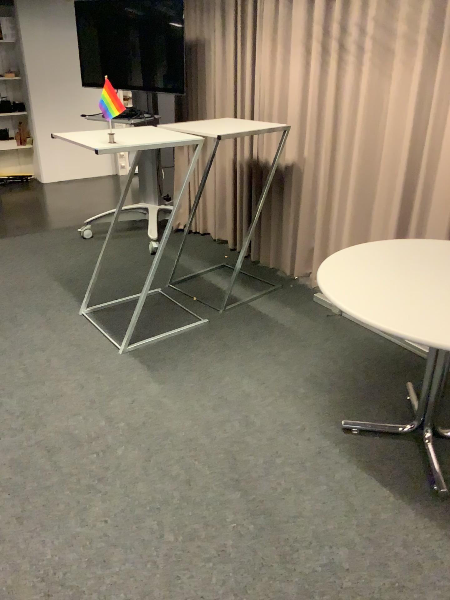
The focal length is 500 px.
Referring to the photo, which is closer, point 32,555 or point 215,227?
point 32,555

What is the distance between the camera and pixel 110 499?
183cm

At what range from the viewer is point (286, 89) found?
3.21 meters

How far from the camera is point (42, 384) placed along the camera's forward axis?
2.47 meters

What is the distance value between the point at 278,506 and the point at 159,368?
1.05 m

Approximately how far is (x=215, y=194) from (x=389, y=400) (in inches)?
94.6

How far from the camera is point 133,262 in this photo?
393 cm

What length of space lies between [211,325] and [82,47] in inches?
110

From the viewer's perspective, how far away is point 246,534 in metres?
1.69

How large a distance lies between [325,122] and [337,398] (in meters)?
1.68

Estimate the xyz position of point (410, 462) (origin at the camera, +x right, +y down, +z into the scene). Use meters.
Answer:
(0.75, 0.67, 1.99)

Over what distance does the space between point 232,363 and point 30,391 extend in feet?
3.34

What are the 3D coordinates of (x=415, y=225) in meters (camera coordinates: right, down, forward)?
(1.04, -0.37, 2.72)

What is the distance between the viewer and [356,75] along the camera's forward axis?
9.14 ft

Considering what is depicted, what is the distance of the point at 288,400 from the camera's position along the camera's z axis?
237 centimetres

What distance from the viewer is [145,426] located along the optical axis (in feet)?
7.21

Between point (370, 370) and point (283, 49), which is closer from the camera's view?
point (370, 370)

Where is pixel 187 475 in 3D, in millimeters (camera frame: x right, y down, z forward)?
(-142, 710, 1936)

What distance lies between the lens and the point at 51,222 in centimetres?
483

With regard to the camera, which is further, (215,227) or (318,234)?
(215,227)

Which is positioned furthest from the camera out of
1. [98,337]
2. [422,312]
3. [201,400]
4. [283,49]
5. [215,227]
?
[215,227]

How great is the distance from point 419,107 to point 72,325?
2281mm

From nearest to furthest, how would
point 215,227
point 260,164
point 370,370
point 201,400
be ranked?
1. point 201,400
2. point 370,370
3. point 260,164
4. point 215,227
